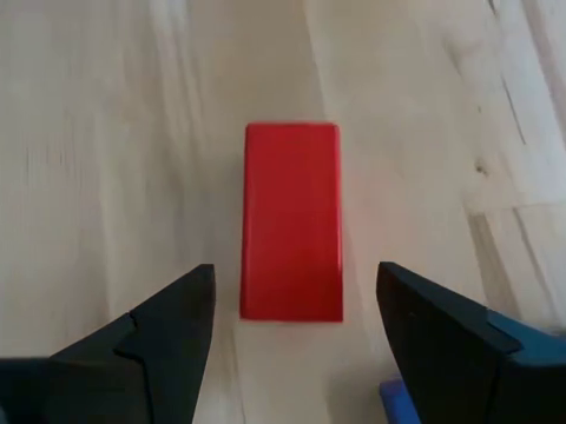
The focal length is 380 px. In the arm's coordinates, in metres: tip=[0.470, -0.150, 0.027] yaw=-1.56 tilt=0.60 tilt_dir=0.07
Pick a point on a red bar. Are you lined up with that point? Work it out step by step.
Red bar: at (291, 220)
Going straight down, the gripper lands at: (301, 278)
Gap right in the image ≈ -0.003 m
Gap up in the image ≈ 0.017 m
Image right, in the arm's axes = (cos(yaw), sin(yaw)) = (cos(-1.56), sin(-1.56)) = (0.011, -1.000)
Image up, in the arm's axes = (-sin(yaw), cos(yaw)) = (1.000, 0.011)
Move = gap right · image right + gap up · image up = -0.003 · (0.011, -1.000) + 0.017 · (1.000, 0.011) = (0.017, 0.003) m
Goal = tip + move = (0.470, -0.150) + (0.017, 0.003) = (0.487, -0.147) m
Distance to move = √(0.017² + 0.003²) = 0.017 m
Lined up (within 0.02 m)? 0.017 < 0.02, so yes
